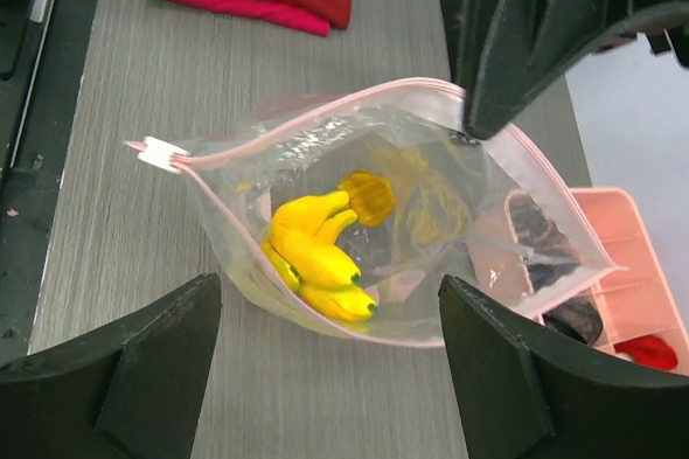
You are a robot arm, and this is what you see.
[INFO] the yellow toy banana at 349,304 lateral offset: Right: 0.011 m
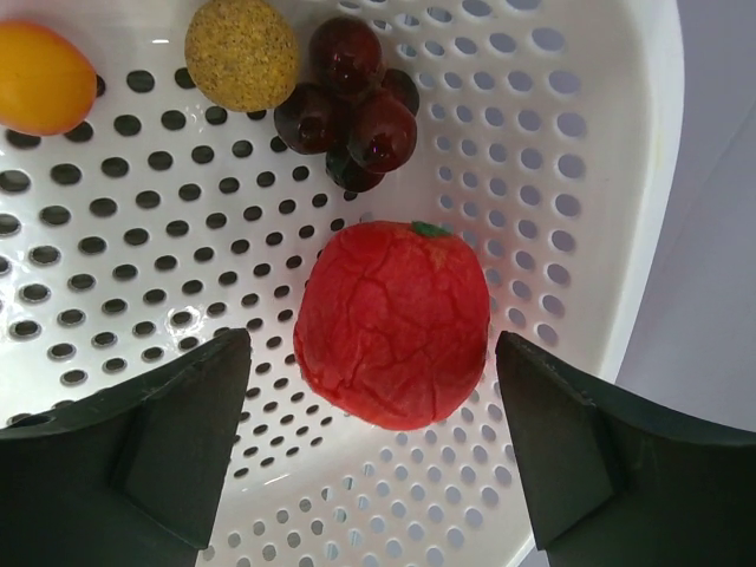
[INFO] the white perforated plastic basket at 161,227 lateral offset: Left: 0.064 m
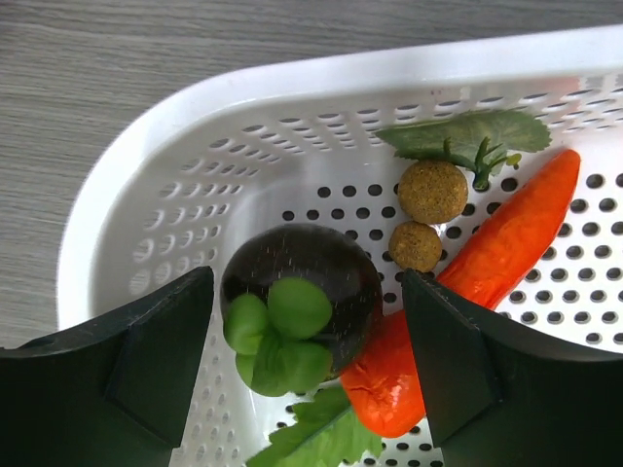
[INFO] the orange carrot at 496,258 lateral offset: Right: 0.080 m
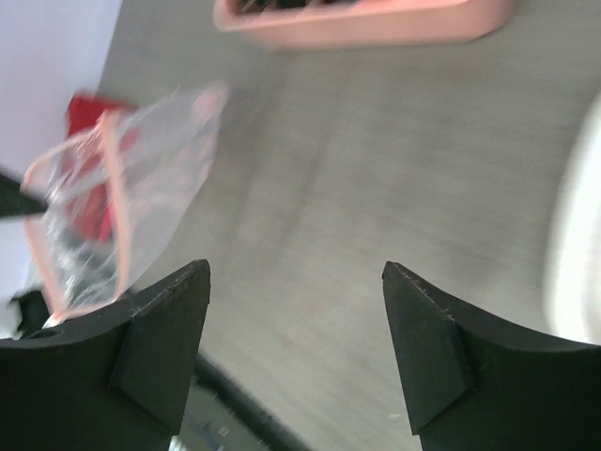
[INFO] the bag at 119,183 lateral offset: Left: 0.128 m
